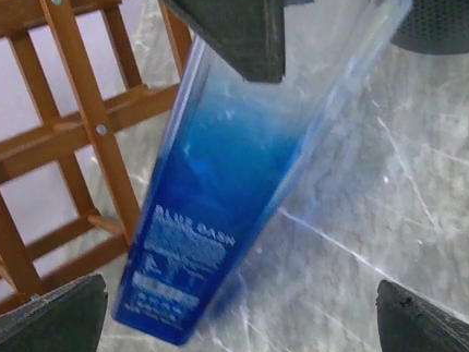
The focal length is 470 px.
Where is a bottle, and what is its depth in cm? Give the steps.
Location: (245, 129)
Endpoints: (178, 94), (296, 174)
Span in the image = √((296 - 178)² + (174 - 94)²) = 143 px
True span ≈ 5.9 cm
Distance = focal length · true span / span in the image = 470 · 5.9 / 143 = 19.4 cm
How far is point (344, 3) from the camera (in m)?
0.15
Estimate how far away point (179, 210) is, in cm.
23.5
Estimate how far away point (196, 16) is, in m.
0.14
